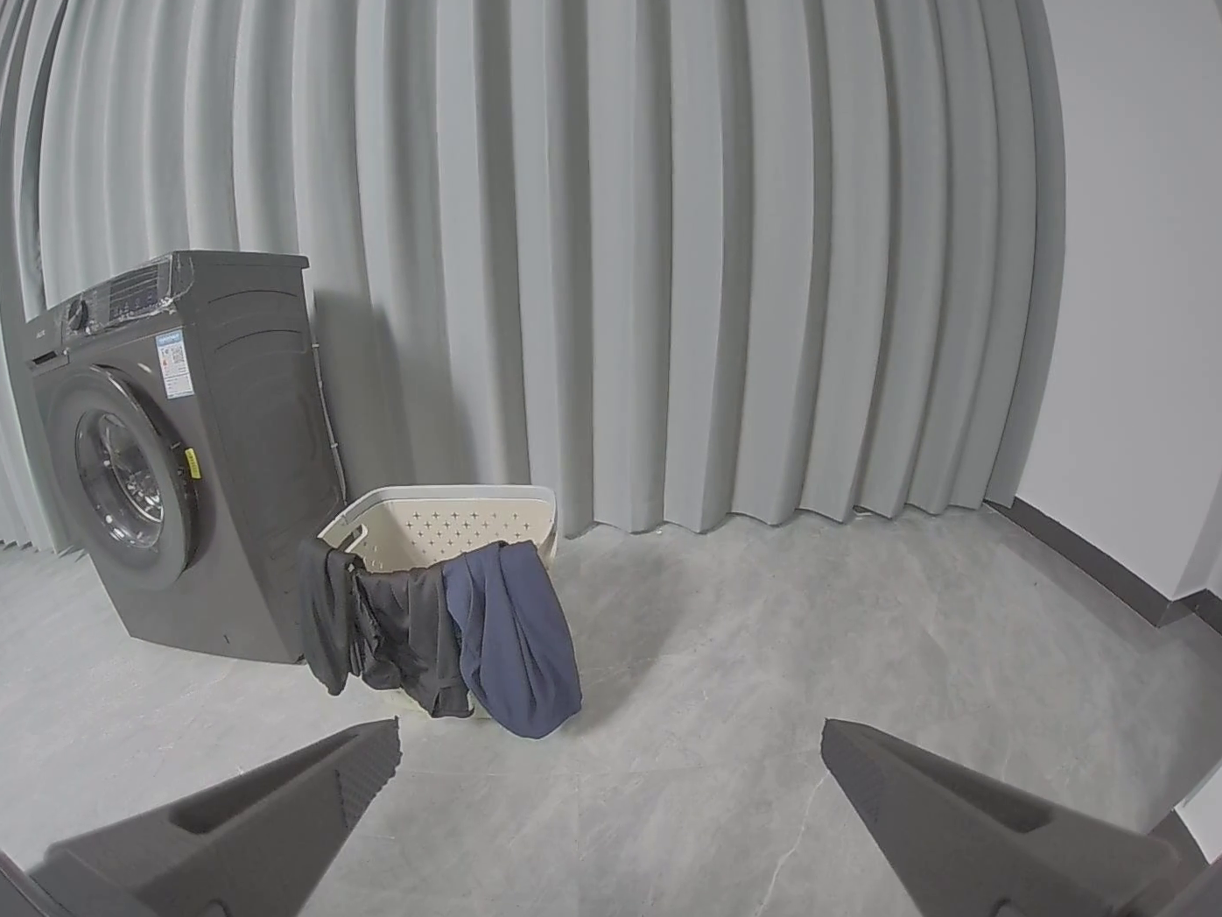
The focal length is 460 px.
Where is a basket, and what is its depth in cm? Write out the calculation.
Pixel: (398, 526)
Endpoints: (323, 530), (556, 526)
Apparent size = √((556 − 323)² + (530 − 526)²) = 233 px
True size ≈ 41.2 cm
Distance = focal length × true size / apparent size = 460 × 41.2 / 233 = 81.3 cm
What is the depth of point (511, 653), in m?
0.597
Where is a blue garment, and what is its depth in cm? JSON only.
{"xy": [503, 606], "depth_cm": 58.5}
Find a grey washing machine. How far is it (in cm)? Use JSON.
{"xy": [193, 428], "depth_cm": 61.4}
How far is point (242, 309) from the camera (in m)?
0.683
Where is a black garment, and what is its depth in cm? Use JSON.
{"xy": [375, 624], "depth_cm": 61.8}
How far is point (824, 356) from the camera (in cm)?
120.9
